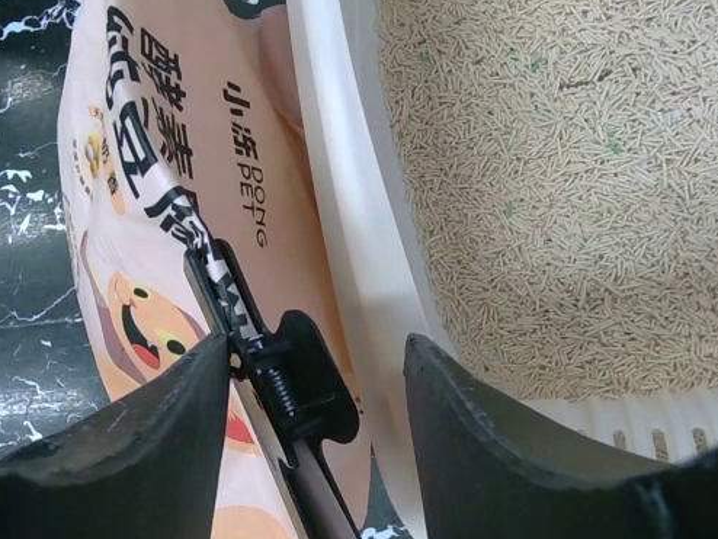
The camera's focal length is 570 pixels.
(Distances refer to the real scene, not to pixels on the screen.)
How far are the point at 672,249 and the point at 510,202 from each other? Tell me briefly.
They're about 7.3 cm apart.

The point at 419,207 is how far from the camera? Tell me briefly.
It's about 29.6 cm away.

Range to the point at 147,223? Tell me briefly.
The depth is 17.5 cm.

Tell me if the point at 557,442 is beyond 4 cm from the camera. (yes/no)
Yes.

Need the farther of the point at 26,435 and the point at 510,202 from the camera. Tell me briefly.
It's the point at 26,435.

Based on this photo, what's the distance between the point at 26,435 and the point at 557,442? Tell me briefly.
About 38.1 cm, straight-line.

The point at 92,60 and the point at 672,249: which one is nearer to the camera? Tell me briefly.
The nearer one is the point at 92,60.

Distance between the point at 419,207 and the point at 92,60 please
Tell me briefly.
16.6 cm

